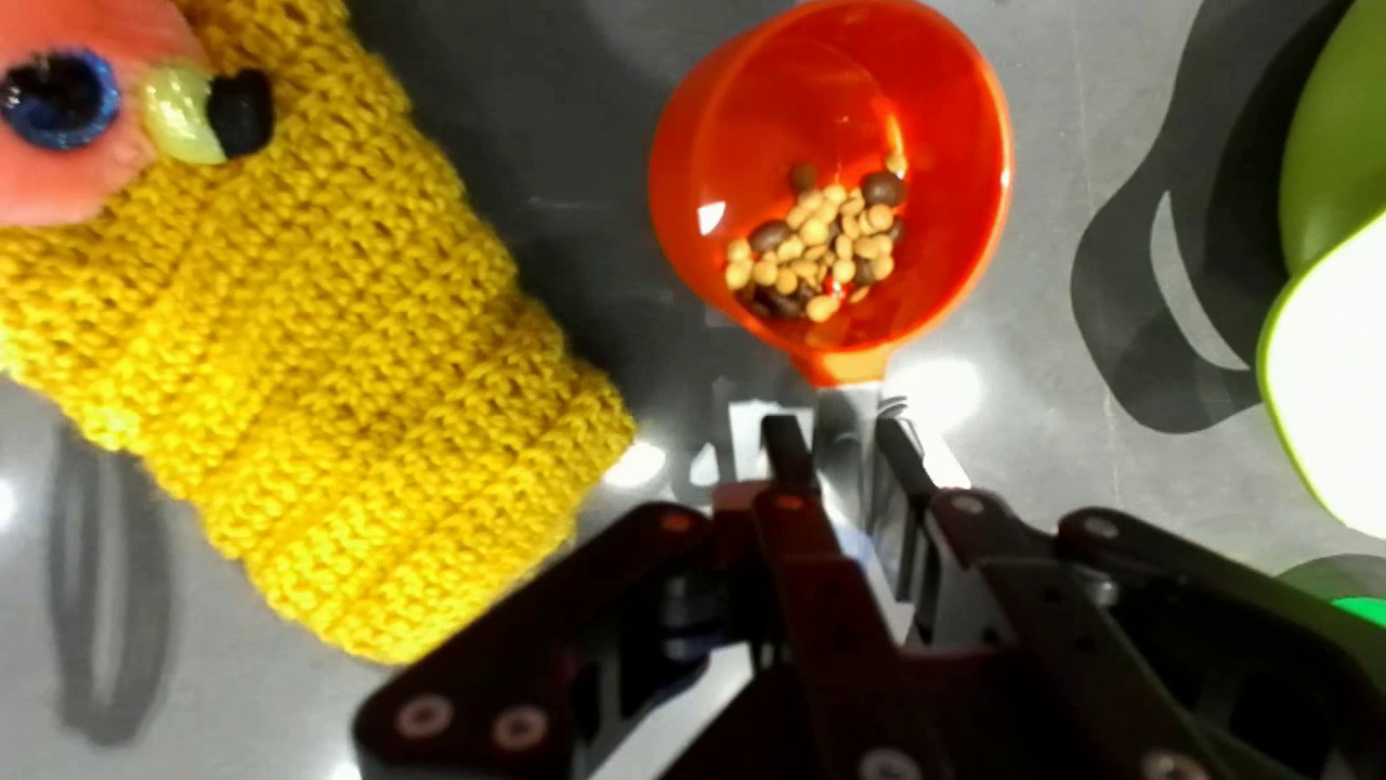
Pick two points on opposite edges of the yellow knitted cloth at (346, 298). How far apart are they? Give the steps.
True size ≈ 11.8 cm
Edges: (174, 495), (455, 174)
Size in pixels = √((455 − 174)² + (495 − 174)²) = 427 px
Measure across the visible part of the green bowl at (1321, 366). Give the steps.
True size ≈ 12.7 cm
Edges: (1322, 55), (1322, 502)
Size in pixels = 502 − 55 = 447 px
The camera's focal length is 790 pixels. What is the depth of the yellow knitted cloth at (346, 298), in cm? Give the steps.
Depth = focal length × true size ÷ size in pixels = 790 × 11.8 ÷ 427 = 21.8 cm
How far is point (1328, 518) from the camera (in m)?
0.295
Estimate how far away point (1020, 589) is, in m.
0.098
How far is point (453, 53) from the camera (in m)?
0.226
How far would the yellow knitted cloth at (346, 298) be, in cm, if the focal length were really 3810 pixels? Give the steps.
Depth = focal length × true size ÷ size in pixels = 3810 × 11.8 ÷ 427 = 105.3 cm
